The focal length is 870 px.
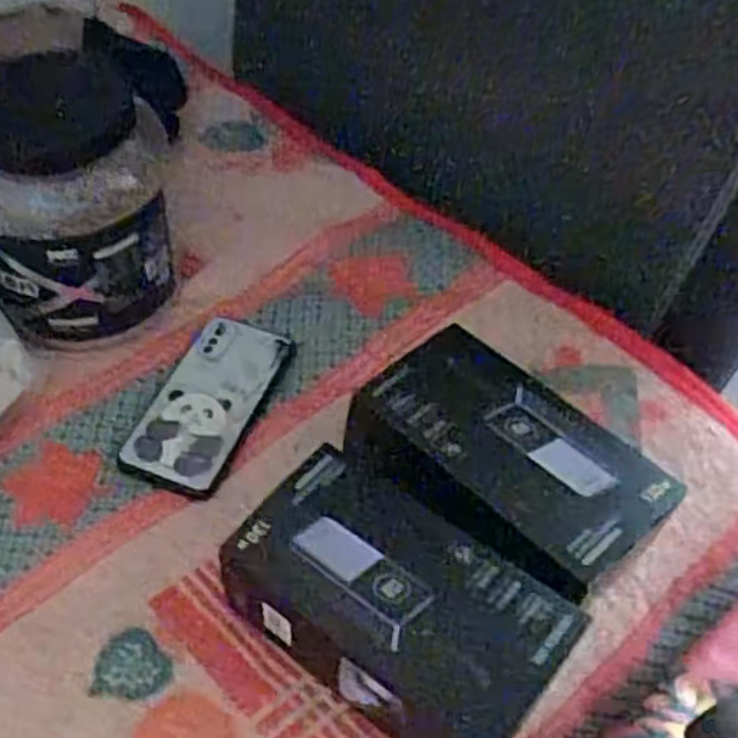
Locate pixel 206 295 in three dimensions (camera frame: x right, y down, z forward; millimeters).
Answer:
(-144, -62, 727)

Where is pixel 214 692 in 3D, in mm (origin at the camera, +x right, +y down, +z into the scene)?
(-95, 193, 499)

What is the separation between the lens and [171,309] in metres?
0.710

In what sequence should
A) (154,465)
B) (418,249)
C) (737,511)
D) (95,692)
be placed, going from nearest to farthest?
(95,692) → (154,465) → (737,511) → (418,249)

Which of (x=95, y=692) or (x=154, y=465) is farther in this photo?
(x=154, y=465)

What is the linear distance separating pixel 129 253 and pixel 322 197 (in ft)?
0.865

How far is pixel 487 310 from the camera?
72.9cm

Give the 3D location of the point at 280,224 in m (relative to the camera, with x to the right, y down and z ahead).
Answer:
(-0.090, -0.135, 0.818)

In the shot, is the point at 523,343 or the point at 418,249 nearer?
the point at 523,343

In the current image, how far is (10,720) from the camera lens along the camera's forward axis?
466 mm

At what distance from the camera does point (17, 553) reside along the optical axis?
54.5 centimetres

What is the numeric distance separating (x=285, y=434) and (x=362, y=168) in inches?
12.73

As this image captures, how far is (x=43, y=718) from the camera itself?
47.1 cm

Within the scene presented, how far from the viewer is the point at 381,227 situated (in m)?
0.803

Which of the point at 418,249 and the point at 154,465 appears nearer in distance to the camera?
the point at 154,465

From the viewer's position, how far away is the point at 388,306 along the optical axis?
73.6 centimetres

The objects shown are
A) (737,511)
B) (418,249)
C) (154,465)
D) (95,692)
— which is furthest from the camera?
(418,249)

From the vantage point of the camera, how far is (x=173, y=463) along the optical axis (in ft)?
1.976

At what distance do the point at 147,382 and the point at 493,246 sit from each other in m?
0.332

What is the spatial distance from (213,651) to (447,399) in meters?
0.217

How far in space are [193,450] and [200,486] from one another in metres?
0.029

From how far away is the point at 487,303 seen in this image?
0.735 meters

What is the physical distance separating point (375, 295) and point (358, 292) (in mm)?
15
